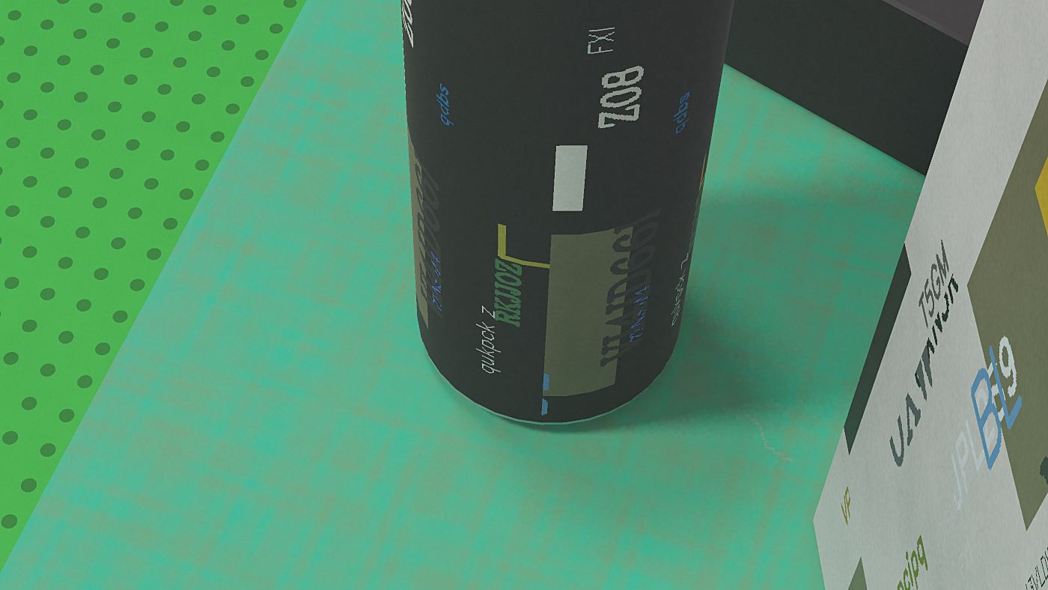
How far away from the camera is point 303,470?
0.369 metres

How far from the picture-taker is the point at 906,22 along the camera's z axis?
1.246ft

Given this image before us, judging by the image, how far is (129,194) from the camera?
120.4 cm

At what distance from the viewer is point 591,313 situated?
1.110 ft

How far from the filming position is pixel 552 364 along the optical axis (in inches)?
13.84

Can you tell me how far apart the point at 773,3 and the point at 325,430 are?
0.129 m

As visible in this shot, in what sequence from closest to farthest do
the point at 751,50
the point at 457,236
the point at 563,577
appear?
the point at 457,236, the point at 563,577, the point at 751,50

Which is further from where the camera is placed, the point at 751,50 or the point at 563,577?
the point at 751,50

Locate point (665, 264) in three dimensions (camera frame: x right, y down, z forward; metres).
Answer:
(0.025, -0.005, 0.339)

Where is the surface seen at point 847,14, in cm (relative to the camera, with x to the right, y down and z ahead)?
(6.6, -5.7, 38.9)

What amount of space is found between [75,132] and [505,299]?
0.945 metres

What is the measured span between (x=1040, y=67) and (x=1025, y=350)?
0.035 m

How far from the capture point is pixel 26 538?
360 mm

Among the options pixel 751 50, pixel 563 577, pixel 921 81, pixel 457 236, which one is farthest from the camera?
pixel 751 50

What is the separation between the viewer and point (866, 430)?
1.039 ft

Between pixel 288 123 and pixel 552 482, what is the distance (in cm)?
10.4

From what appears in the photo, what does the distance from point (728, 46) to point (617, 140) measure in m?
0.131

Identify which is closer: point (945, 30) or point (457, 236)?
point (457, 236)

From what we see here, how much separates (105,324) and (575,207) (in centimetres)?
88.2

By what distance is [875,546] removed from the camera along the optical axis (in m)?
0.315

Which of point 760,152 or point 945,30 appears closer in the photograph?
point 945,30

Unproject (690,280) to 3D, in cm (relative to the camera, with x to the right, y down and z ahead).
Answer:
(3.4, -0.3, 39.5)

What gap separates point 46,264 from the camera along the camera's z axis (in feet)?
3.853
